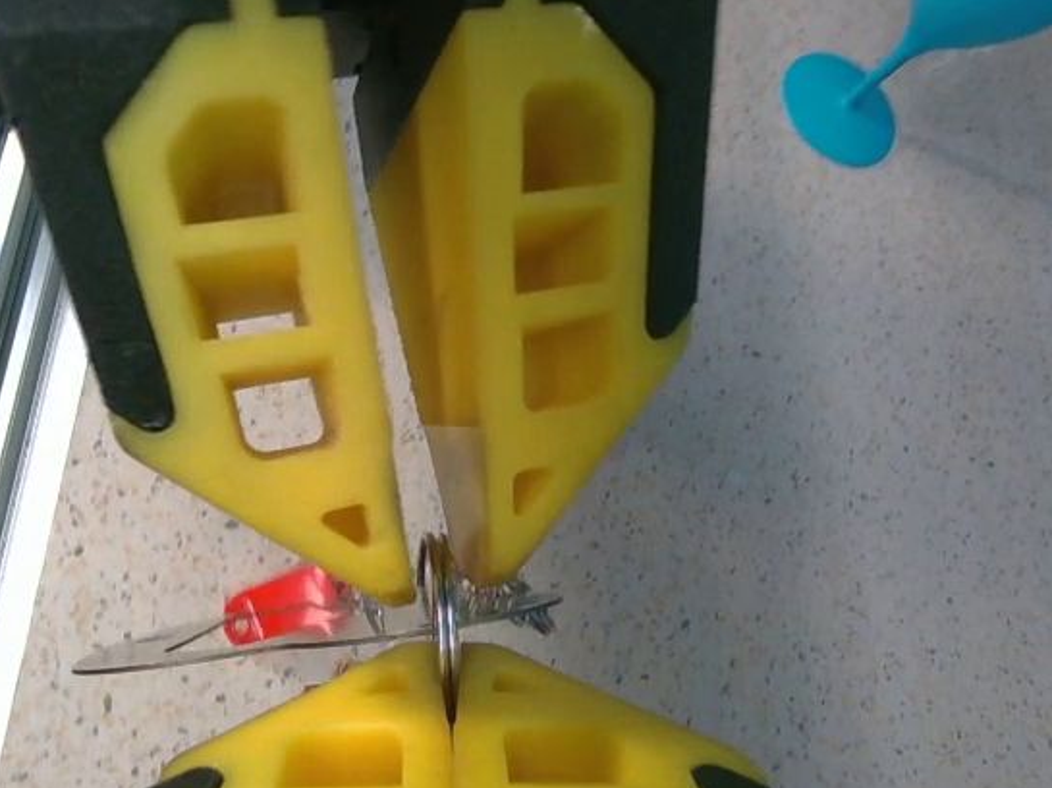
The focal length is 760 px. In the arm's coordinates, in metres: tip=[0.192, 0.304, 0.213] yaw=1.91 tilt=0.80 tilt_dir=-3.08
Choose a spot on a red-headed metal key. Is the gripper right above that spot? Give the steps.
Red-headed metal key: pixel (286, 609)
Where the gripper would land: (303, 655)
Gap right in the picture ≈ -0.008 m
Gap up in the picture ≈ 0.017 m
Picture right, in the arm's axes = (cos(yaw), sin(yaw)) = (cos(1.91), sin(1.91)) = (-0.333, 0.943)
Picture up, in the arm's axes = (-sin(yaw), cos(yaw)) = (-0.943, -0.333)
Move = gap right * picture right + gap up * picture up = -0.008 * (-0.333, 0.943) + 0.017 * (-0.943, -0.333) = (-0.013, -0.013) m
New position = tip + move = (0.192, 0.304) + (-0.013, -0.013) = (0.179, 0.291) m
Distance to move = sqrt((-0.013)^2 + (-0.013)^2) = 0.018 m
Lined up (within 0.02 m)? 0.018 < 0.02, so yes
